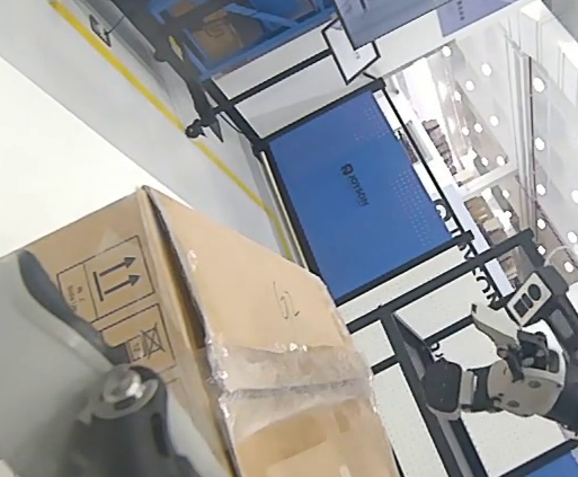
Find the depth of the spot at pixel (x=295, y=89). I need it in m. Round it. 4.07m
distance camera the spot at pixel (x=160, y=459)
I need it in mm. 84mm
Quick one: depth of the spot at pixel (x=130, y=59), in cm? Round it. 292cm
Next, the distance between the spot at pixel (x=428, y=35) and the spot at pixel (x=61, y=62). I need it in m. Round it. 2.41m
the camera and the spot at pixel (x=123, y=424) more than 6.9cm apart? yes
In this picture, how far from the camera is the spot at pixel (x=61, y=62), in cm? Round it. 226cm
